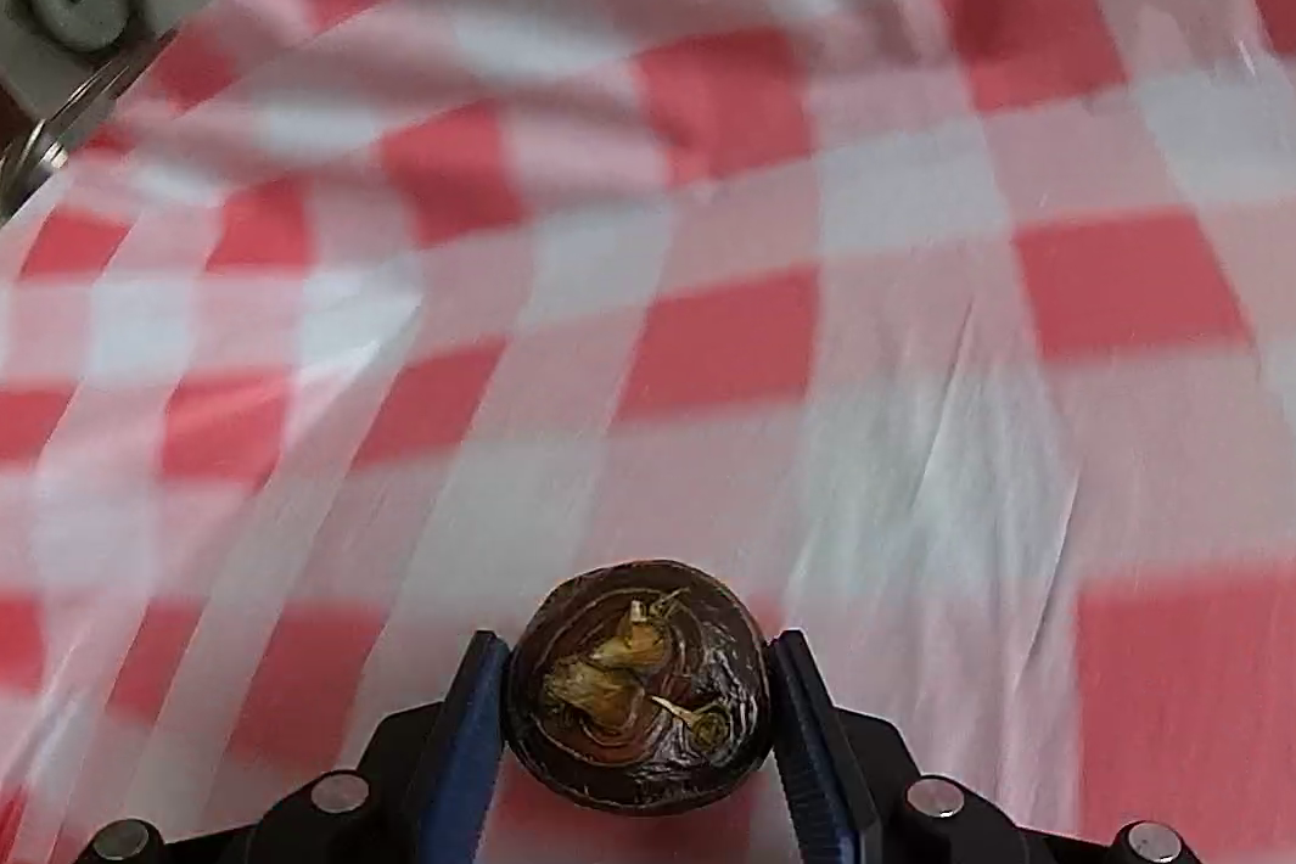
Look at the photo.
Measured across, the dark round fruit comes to 4 centimetres.
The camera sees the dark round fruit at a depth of 10 centimetres.
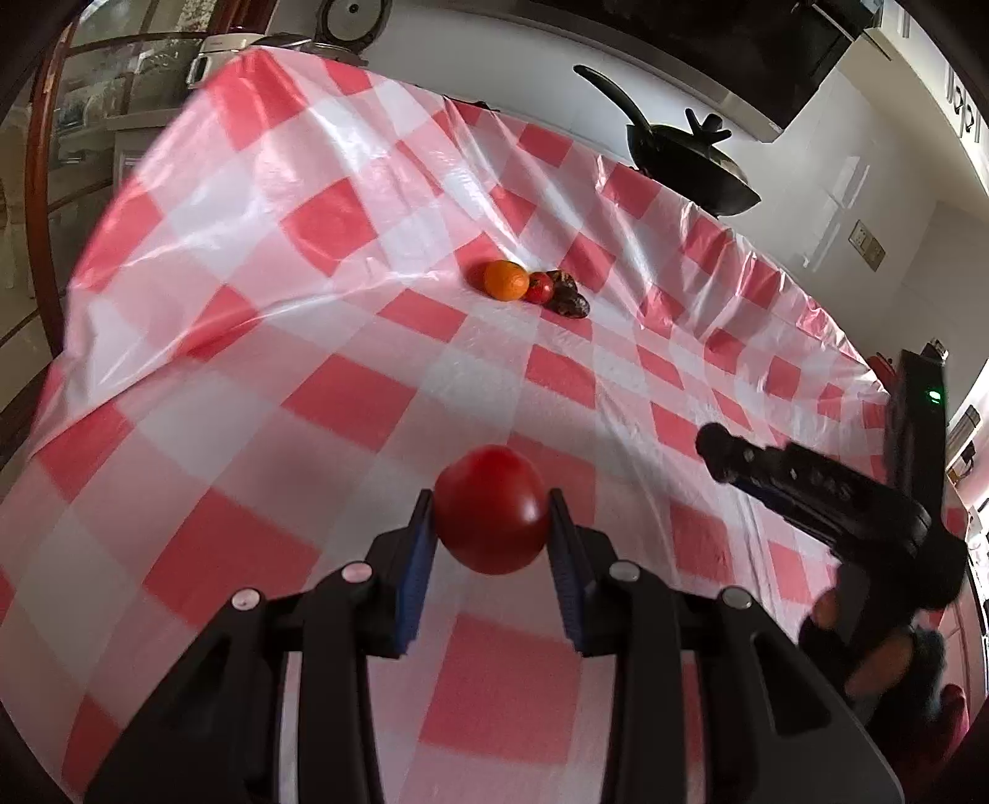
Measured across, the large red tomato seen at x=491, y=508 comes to 3 centimetres.
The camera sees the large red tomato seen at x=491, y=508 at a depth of 10 centimetres.
